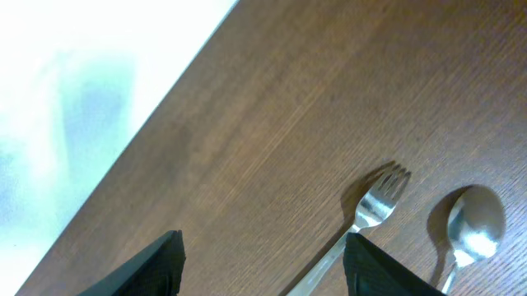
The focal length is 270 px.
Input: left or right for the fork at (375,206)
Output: right
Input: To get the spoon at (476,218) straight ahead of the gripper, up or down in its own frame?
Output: down
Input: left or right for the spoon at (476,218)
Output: right
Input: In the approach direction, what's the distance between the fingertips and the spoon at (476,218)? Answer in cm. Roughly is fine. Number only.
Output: 11
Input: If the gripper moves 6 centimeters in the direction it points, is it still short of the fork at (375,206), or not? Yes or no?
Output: yes
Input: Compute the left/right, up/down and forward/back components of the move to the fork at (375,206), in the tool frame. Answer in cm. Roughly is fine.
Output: right: 11, then down: 8, then forward: 13
